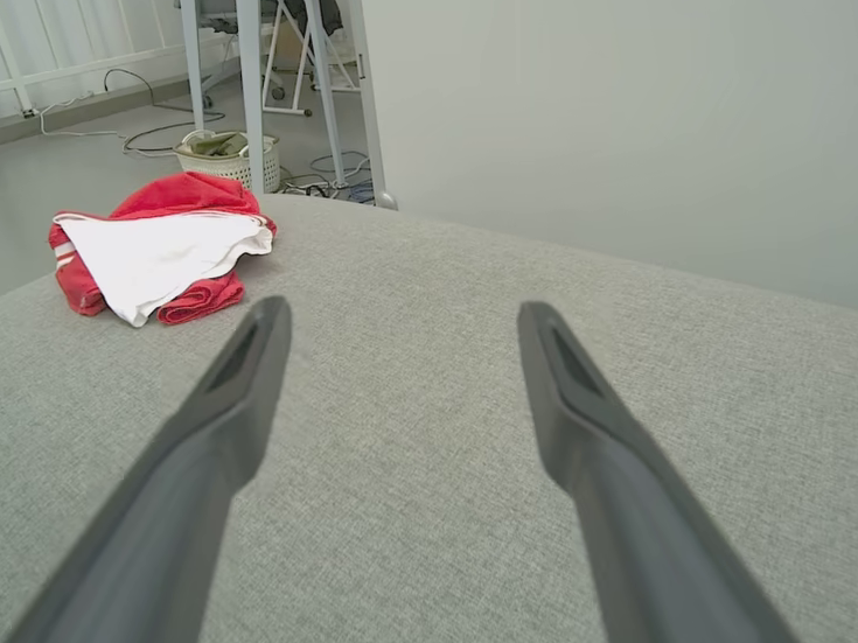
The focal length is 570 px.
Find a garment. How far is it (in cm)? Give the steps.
Position in the image: (180, 243)
Edge pixels: (61, 288), (266, 217)
Size in the image = sqrt((266 - 61)^2 + (288 - 217)^2) = 217 px
True size: about 16.5 cm
Depth = focal length * true size / size in the image = 570 * 16.5 / 217 = 43.3 cm
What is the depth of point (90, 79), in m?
2.863
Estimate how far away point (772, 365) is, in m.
0.298
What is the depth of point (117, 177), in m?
2.077
